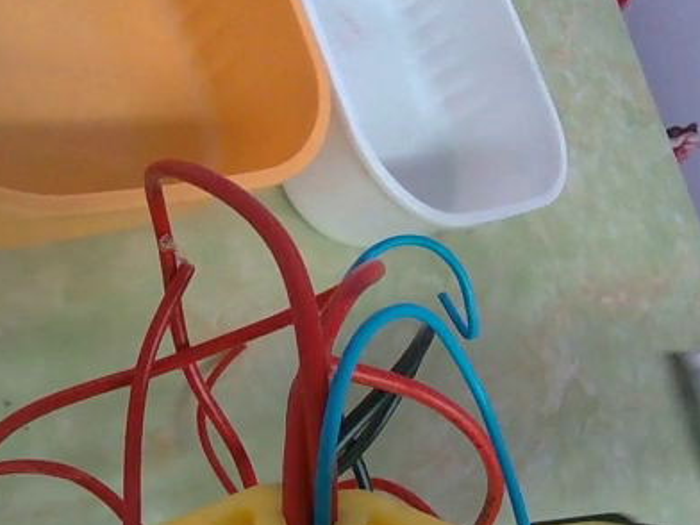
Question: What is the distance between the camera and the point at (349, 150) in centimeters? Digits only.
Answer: 27.4

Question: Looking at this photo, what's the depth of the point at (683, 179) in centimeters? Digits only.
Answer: 65.4

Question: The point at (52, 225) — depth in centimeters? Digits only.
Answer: 19.6

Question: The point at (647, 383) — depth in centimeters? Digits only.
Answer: 49.0

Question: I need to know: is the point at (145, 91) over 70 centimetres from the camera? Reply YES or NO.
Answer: NO

